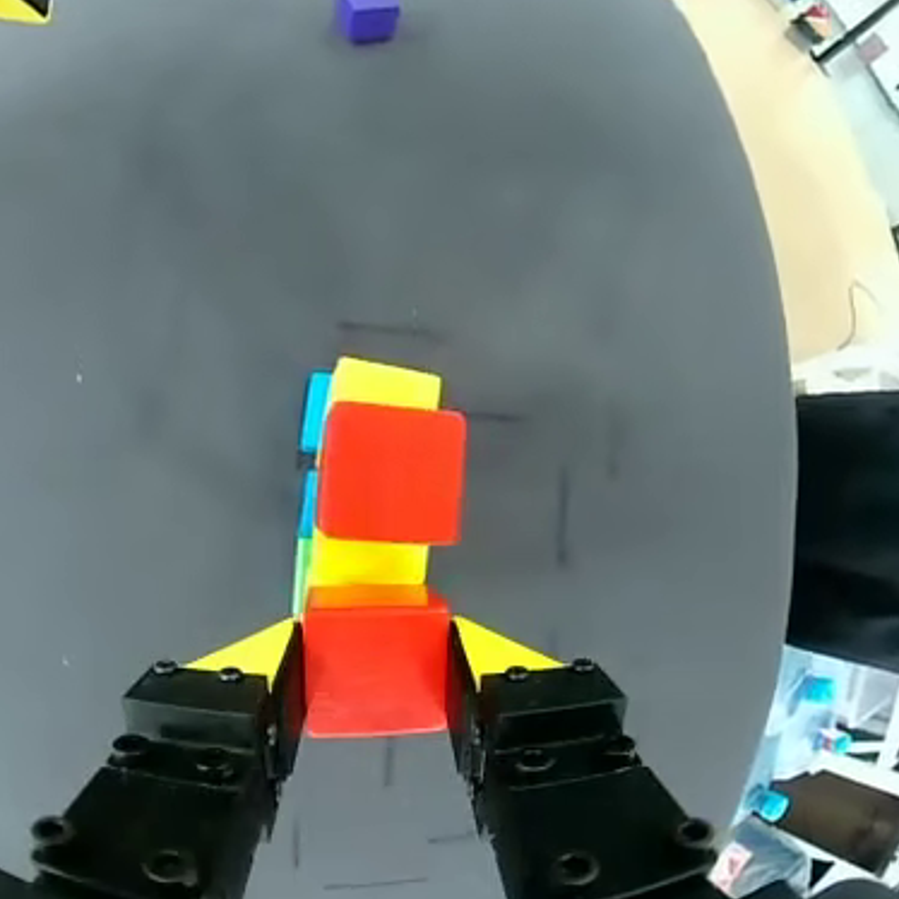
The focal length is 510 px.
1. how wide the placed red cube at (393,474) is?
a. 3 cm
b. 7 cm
a
